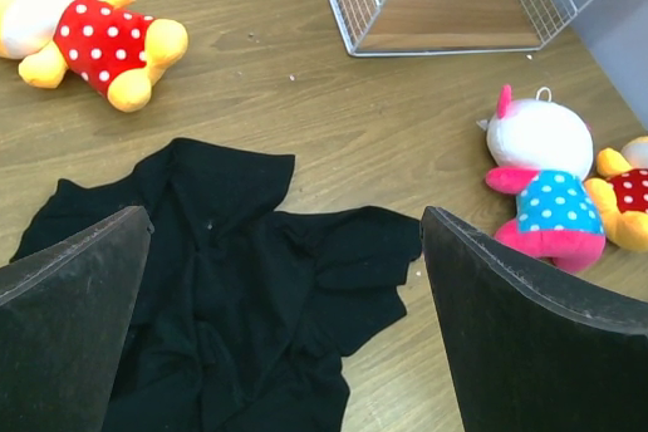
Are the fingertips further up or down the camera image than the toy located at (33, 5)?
In the camera image, the fingertips appear further down.
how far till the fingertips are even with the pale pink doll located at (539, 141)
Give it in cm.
The pale pink doll located at (539, 141): 26.0 centimetres.
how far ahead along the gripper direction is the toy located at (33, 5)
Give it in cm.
That'd be 27.3 centimetres.
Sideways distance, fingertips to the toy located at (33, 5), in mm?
Probably 217 millimetres left.
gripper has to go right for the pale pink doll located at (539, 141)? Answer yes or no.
yes
